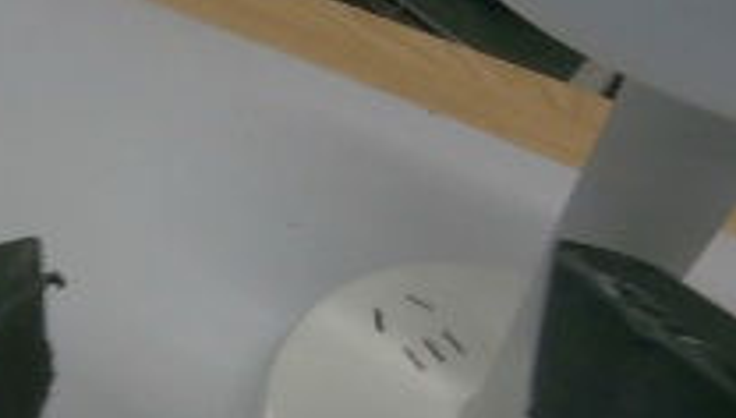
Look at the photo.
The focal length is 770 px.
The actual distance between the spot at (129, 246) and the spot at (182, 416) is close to 6.8 centimeters.
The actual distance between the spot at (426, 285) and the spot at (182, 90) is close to 15.5 centimeters.
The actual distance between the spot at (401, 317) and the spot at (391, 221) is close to 7.7 centimeters.
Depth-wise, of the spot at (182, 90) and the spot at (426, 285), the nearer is the spot at (426, 285).
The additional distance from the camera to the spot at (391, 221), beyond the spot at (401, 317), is 7.4 centimeters.
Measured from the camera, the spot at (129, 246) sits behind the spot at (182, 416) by 4.3 centimeters.
